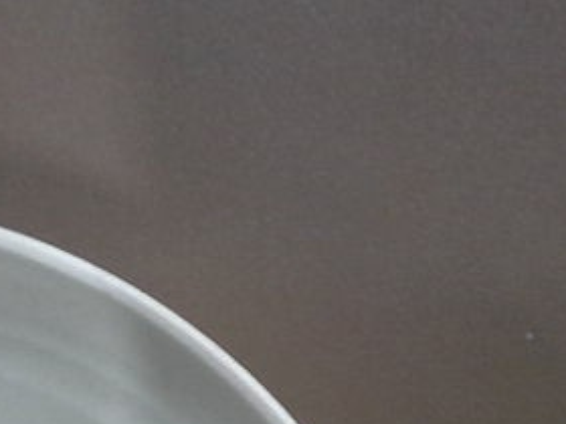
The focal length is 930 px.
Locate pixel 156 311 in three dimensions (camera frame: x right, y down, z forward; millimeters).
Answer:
(-21, 17, 154)

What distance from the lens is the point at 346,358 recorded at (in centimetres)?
17.2

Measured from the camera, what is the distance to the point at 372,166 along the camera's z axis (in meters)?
0.174

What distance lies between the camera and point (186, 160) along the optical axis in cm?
17.7

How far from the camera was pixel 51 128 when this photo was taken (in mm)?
180

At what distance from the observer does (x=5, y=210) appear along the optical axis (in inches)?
7.08

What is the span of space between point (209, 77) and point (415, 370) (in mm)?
66

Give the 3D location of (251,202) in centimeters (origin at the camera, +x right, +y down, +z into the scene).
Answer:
(-0.6, -0.2, 17.6)

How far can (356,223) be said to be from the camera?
173mm

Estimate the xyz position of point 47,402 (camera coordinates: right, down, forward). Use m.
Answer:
(-0.043, 0.035, 0.170)

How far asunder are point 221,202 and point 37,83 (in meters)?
0.041

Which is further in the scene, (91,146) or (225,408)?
(91,146)

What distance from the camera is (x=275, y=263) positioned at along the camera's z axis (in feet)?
0.572

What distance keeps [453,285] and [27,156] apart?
83 millimetres

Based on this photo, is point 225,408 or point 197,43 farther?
point 197,43

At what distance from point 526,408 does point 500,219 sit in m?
0.035

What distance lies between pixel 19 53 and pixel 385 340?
0.284 ft

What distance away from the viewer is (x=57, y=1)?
0.182m

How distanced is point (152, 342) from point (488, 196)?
0.217 ft

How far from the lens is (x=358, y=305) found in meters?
0.172
